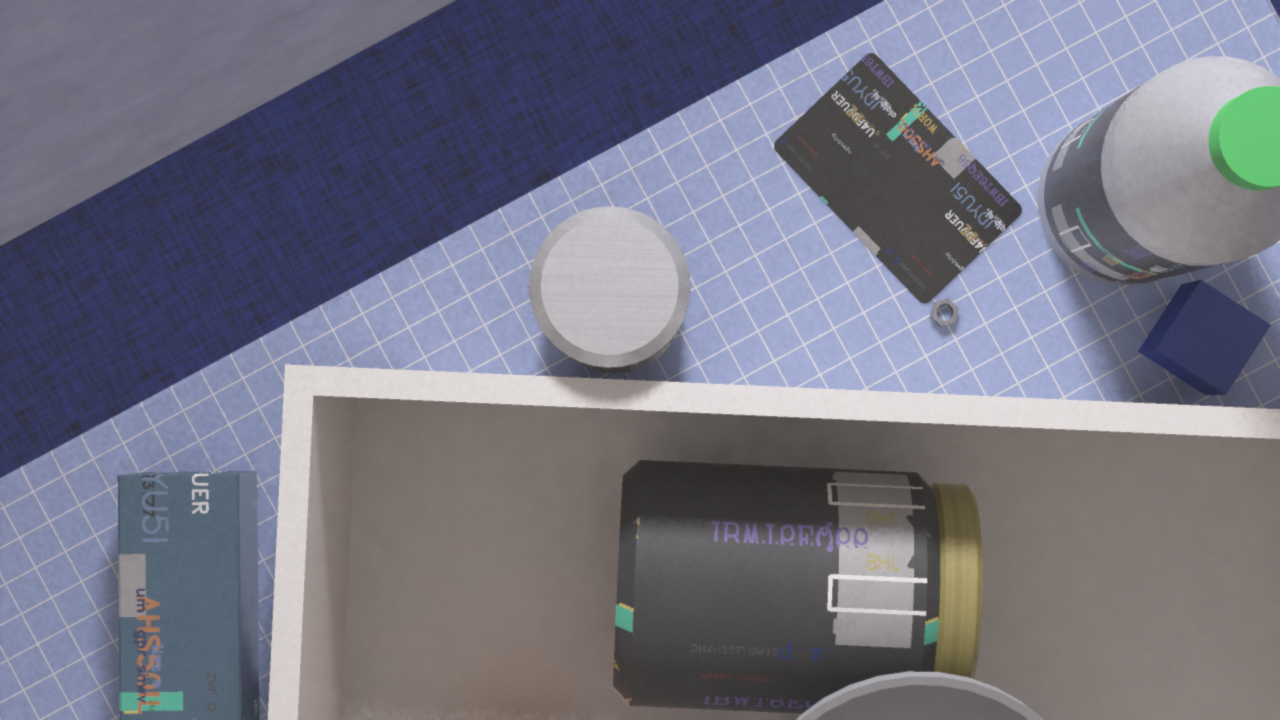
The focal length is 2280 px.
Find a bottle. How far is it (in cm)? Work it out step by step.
Position in the image: (1169, 175)
Edges: (1143, 83), (1189, 271)
Size in pixels = √((1189 - 1143)² + (271 - 83)²) = 194 px
Physical size ≈ 6.5 cm
Depth = focal length · physical size / size in pixels = 2280 · 6.5 / 194 = 76.4 cm
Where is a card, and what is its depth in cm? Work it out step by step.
Position in the image: (897, 178)
Edges: (821, 98), (974, 258)
Size in pixels = √((974 - 821)² + (258 - 98)²) = 221 px
Physical size ≈ 8.6 cm
Depth = focal length · physical size / size in pixels = 2280 · 8.6 / 221 = 88.7 cm
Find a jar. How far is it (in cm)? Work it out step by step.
Position in the image: (789, 583)
Edges: (617, 582), (981, 598)
Size in pixels = √((981 - 617)² + (598 - 582)²) = 364 px
Physical size ≈ 12.6 cm
Depth = focal length · physical size / size in pixels = 2280 · 12.6 / 364 = 78.9 cm
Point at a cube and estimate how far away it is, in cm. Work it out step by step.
Position in the image: (1204, 338)
Edges: (1164, 312), (1245, 364)
Size in pixels = √((1245 - 1164)² + (364 - 312)²) = 96 px
Physical size ≈ 3.6 cm
Depth = focal length · physical size / size in pixels = 2280 · 3.6 / 96 = 85.5 cm
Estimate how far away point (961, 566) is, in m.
0.790
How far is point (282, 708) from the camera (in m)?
0.755
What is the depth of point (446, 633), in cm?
87.2
